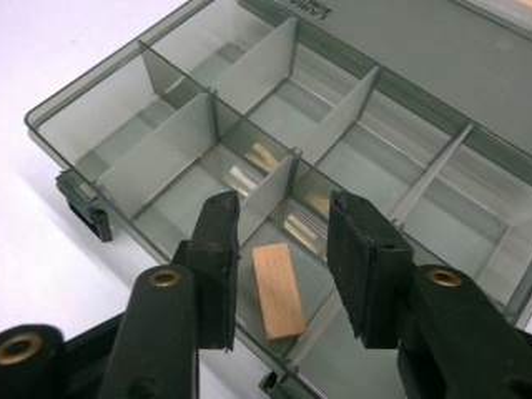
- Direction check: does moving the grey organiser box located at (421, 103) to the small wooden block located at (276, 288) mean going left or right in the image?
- left
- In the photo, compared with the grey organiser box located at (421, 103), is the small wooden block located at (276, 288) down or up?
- down
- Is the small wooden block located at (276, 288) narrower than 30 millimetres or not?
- yes
